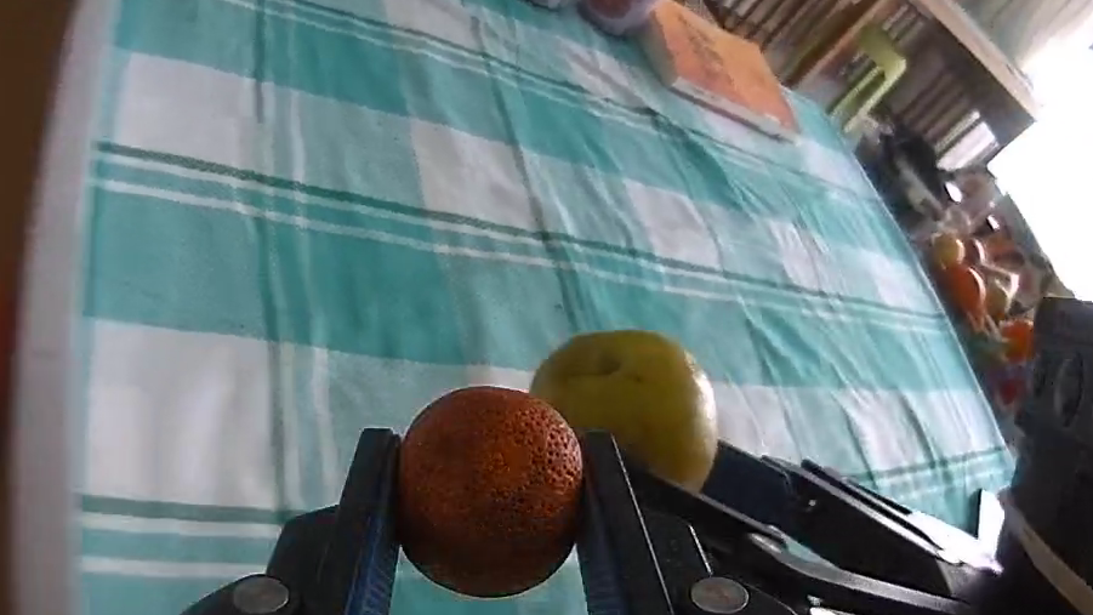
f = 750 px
Prompt: Suppose a laser rangefinder on the camera measures both. Which reflection returns later, the small orange fruit seen at (x=493, y=466) or the yellow-green fruit seen at (x=642, y=389)?
Response: The yellow-green fruit.

Prompt: By the rule that equal-sized things look smaller with distance, which of two equal-sized objects at these positions would seem smallest, the small orange fruit seen at (x=493, y=466) or the yellow-green fruit seen at (x=642, y=389)?
Response: The yellow-green fruit.

